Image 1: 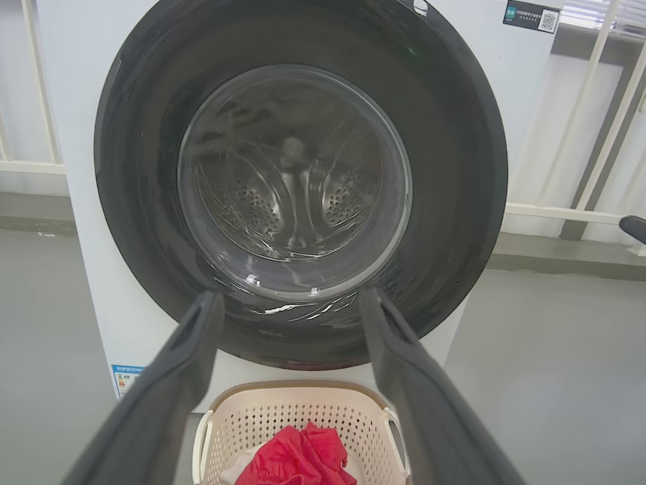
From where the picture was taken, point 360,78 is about 38.3 cm away.
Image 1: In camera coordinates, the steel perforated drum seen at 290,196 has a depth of 50.7 cm.
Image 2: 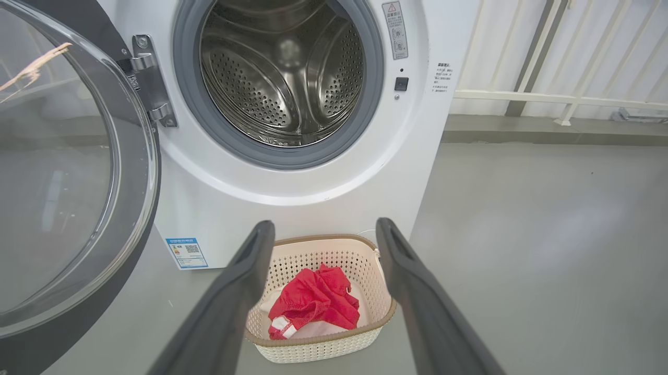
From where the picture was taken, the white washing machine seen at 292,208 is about 53.7 cm away.
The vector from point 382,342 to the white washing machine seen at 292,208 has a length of 32.3 cm.
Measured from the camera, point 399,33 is 38.4 cm away.
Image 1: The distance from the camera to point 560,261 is 137.8 cm.
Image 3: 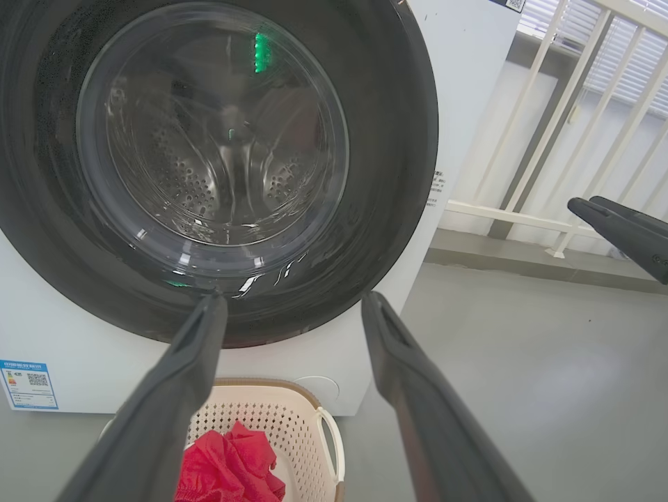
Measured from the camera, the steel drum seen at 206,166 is 41.0 cm away.
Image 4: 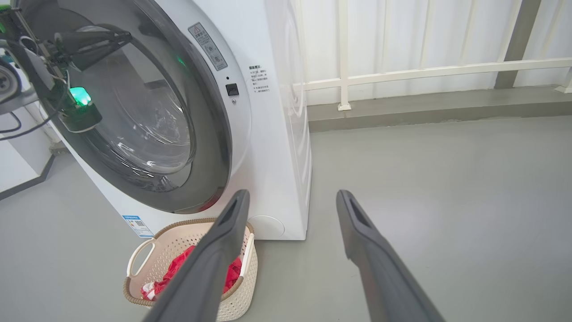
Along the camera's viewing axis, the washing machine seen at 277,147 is 45.7 cm out.
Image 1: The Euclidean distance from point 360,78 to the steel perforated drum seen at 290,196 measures 19.3 cm.
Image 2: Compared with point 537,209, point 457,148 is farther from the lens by 39.2 cm.
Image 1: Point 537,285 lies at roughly 125.8 cm from the camera.
